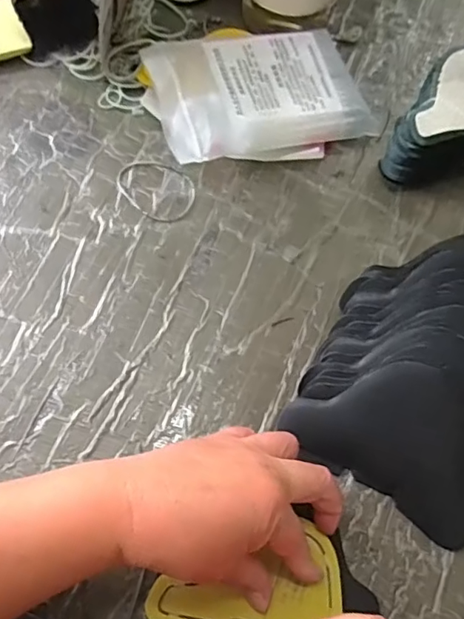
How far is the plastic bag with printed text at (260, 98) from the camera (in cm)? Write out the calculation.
Edges: (149, 108), (360, 91)
Physical span ≈ 17.5 cm
Span in pixels = √((360 - 149)² + (108 - 91)²) = 212 px
Focal length ≈ 540 px
Depth = focal length × physical span / span in pixels = 540 × 17.5 / 212 = 44.6 cm
